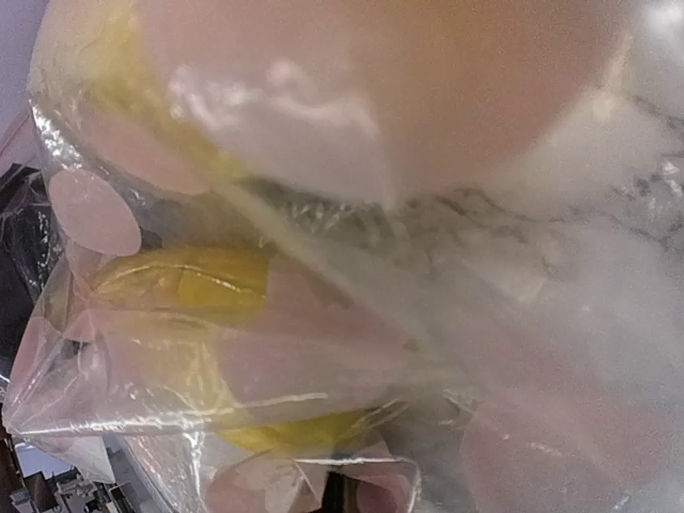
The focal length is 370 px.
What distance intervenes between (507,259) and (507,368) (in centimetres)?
2.2

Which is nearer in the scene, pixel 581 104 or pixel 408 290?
pixel 581 104

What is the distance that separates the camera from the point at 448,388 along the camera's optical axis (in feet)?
0.245

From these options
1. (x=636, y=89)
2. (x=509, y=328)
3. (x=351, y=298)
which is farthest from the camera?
(x=351, y=298)

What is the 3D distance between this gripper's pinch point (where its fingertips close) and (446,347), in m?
0.044

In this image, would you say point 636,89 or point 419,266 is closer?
point 636,89

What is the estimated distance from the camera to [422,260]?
0.243ft

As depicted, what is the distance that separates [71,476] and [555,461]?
140.62 inches

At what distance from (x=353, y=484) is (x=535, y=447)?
0.038 m

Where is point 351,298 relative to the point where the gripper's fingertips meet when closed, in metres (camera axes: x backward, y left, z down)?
(0.007, -0.003, -0.041)

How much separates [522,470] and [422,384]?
0.032 metres

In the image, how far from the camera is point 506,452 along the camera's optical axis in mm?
67

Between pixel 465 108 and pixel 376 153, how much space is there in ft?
0.069

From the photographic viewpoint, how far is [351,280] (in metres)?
0.086

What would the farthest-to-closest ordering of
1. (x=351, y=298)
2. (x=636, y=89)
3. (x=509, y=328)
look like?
1. (x=351, y=298)
2. (x=509, y=328)
3. (x=636, y=89)

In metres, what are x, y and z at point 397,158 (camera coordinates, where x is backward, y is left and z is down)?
(-0.074, -0.013, -0.020)

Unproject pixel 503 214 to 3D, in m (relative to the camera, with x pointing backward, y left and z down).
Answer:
(-0.062, -0.031, -0.007)

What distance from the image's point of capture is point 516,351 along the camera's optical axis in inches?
2.50

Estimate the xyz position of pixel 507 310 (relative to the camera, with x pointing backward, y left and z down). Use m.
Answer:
(-0.064, -0.033, 0.011)

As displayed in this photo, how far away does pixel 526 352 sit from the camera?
6.2 centimetres

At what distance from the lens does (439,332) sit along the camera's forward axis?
74 mm

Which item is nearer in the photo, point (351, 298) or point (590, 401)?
point (590, 401)

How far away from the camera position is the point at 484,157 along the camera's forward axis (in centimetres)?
6.2

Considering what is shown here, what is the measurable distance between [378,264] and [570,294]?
0.041 m

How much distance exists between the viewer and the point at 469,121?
0.063m
